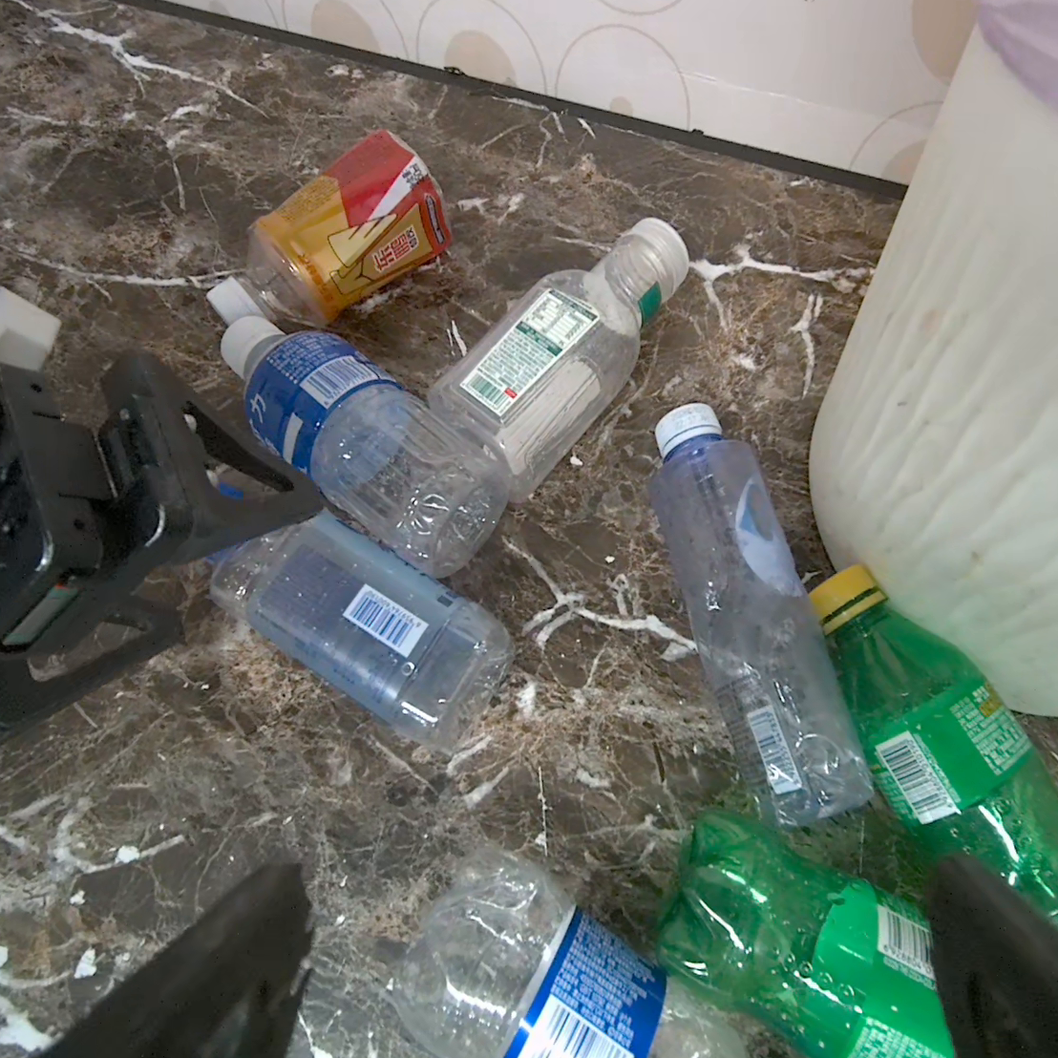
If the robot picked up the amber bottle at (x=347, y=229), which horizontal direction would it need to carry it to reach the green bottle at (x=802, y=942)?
right
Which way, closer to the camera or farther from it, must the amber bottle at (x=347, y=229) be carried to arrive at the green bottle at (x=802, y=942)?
closer
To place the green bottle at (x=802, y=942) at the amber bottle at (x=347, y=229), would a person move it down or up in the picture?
up
